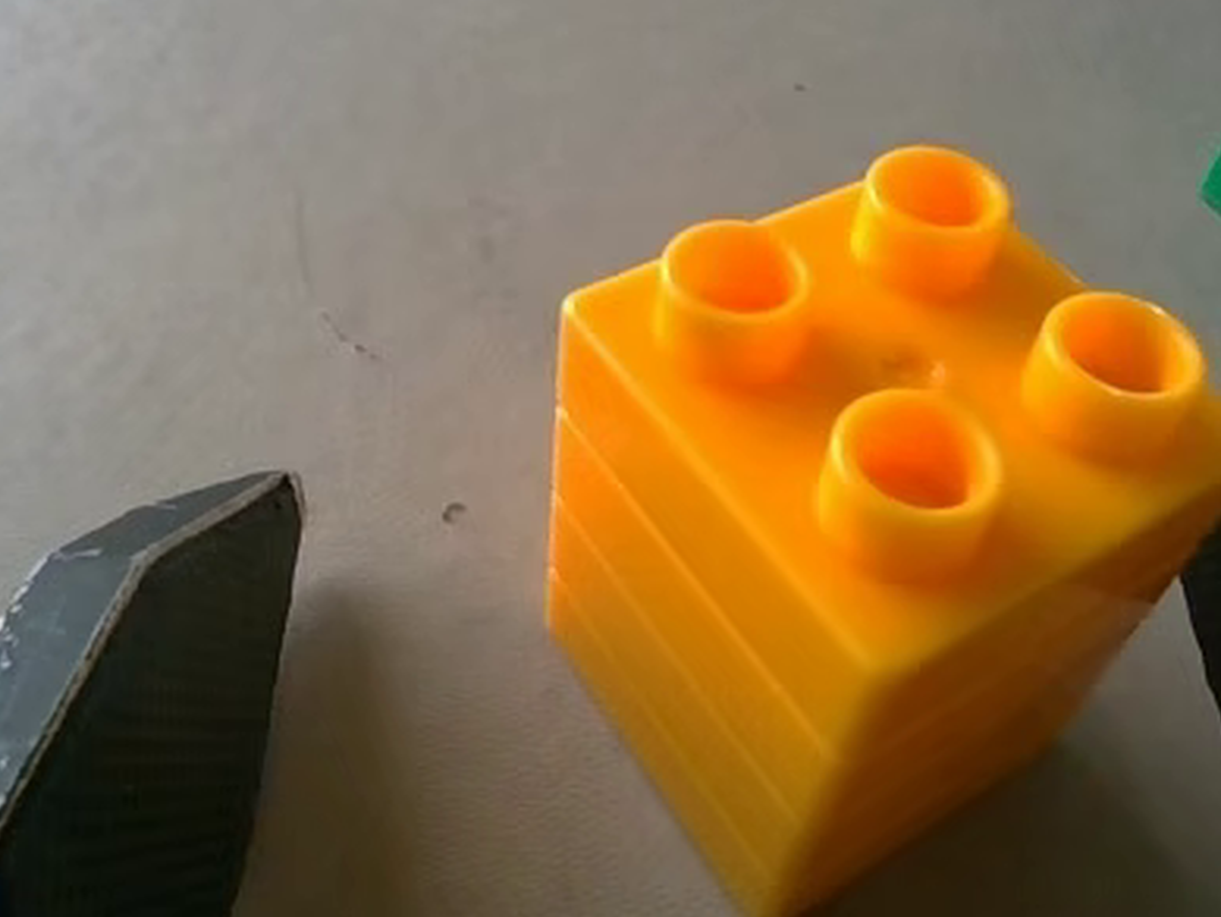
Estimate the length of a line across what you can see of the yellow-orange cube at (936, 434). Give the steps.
Actual span ≈ 4.9 cm
Edge pixels: (585, 675), (1134, 299)
Apparent span = sqrt((1134 - 585)^2 + (675 - 299)^2) = 665 px
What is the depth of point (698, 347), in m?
0.08
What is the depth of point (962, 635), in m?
0.07
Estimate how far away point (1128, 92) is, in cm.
16.5
